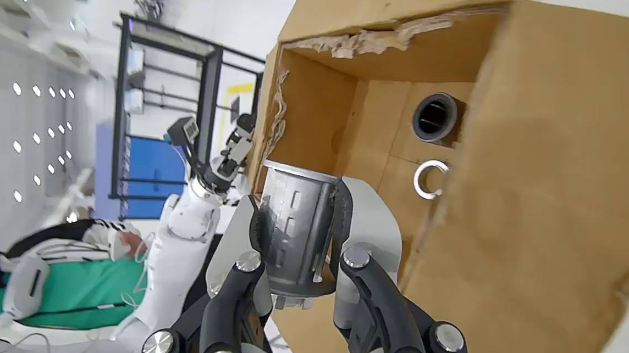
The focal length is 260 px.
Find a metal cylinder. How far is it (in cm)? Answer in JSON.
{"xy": [297, 207], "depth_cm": 11.2}
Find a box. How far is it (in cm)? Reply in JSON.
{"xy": [568, 187], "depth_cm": 13.8}
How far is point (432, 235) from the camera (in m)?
0.181
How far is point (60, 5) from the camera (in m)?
3.355
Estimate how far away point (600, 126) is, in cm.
12.7
